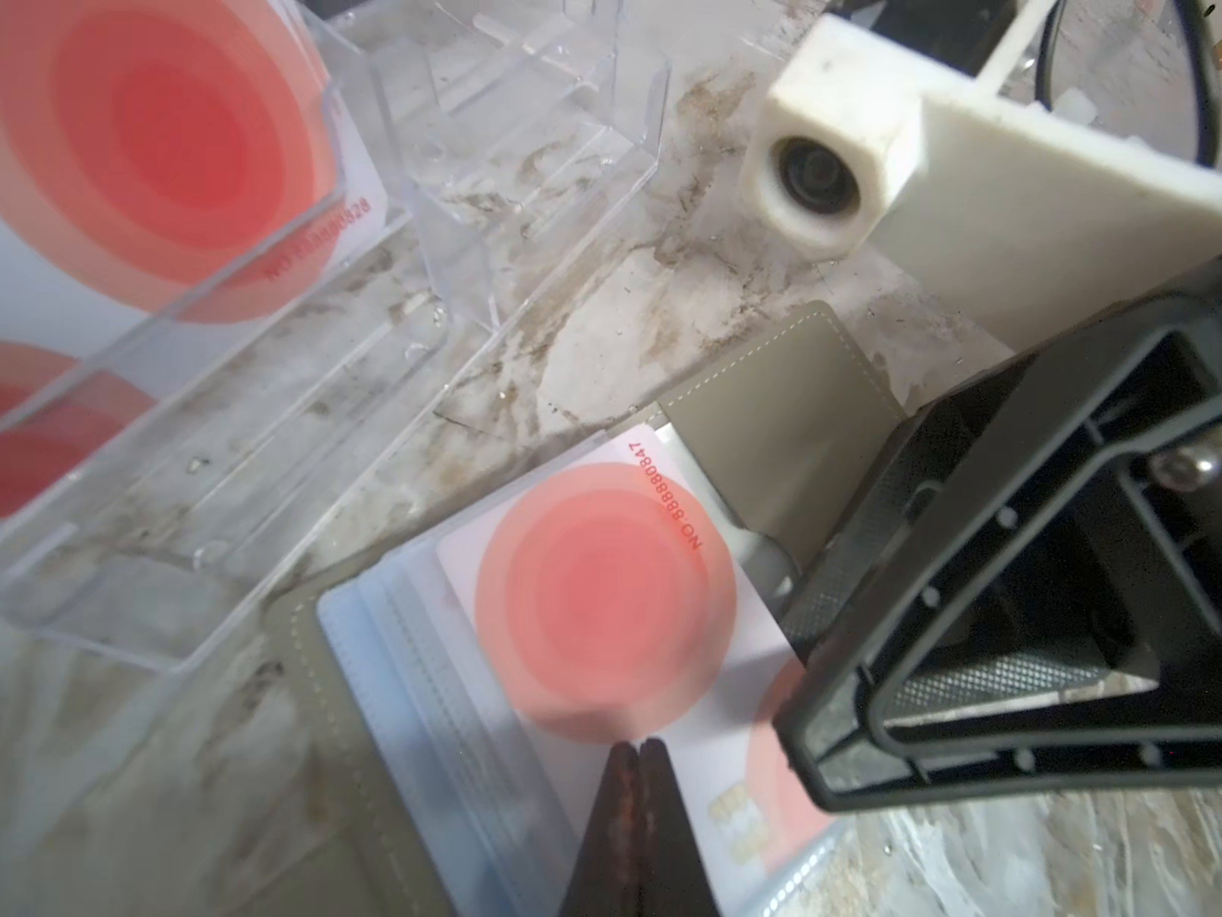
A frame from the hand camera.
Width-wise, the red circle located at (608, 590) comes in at 5 cm.
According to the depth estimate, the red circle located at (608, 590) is 11 cm from the camera.
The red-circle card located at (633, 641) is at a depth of 10 cm.
